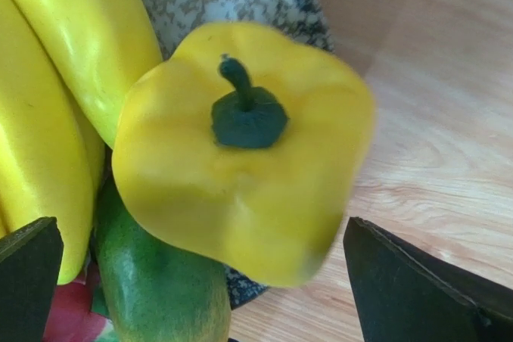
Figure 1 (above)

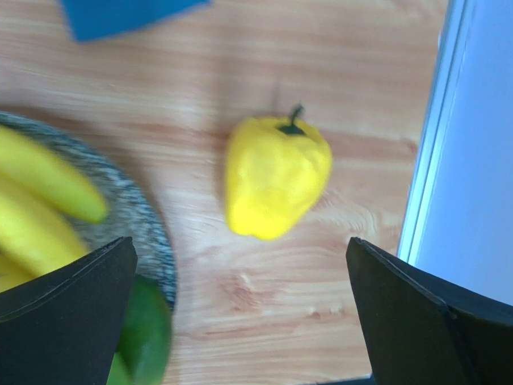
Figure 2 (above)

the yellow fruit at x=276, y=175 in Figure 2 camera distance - 24 cm
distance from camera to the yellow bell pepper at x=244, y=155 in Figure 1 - 12 cm
